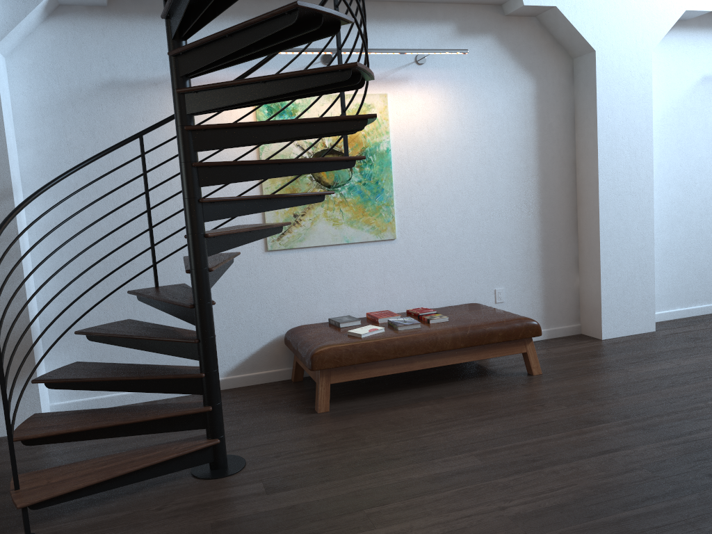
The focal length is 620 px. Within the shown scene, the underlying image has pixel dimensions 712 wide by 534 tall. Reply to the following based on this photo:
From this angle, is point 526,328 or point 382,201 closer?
point 526,328

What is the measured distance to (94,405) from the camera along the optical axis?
458cm

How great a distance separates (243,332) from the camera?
16.0ft

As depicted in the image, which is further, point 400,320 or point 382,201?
point 382,201

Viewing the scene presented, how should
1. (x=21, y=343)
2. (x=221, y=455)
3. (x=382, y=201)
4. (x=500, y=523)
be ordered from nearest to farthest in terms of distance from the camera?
(x=500, y=523), (x=221, y=455), (x=21, y=343), (x=382, y=201)

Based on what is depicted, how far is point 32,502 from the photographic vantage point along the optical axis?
9.11 ft

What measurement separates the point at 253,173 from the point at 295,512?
1745mm

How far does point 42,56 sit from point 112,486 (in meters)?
3.00

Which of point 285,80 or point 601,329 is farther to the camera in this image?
point 601,329

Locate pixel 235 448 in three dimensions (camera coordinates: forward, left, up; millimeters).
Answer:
(3683, 721, -1082)

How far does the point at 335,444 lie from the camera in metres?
3.63

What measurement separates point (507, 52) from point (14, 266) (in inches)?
166

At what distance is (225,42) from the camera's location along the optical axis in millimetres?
2852

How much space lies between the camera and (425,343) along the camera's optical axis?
4369mm

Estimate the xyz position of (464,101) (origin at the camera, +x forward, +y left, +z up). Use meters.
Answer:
(5.29, -0.93, 1.42)

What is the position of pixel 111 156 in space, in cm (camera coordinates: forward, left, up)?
(448, 177, 80)

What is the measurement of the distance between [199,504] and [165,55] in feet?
10.4

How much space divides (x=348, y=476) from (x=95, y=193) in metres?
2.76

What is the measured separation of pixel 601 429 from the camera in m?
3.59

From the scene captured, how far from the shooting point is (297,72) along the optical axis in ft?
9.47

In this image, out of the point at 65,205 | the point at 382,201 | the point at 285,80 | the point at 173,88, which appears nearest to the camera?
the point at 285,80

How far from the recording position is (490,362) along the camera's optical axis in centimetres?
511

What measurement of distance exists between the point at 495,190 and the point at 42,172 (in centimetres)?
362
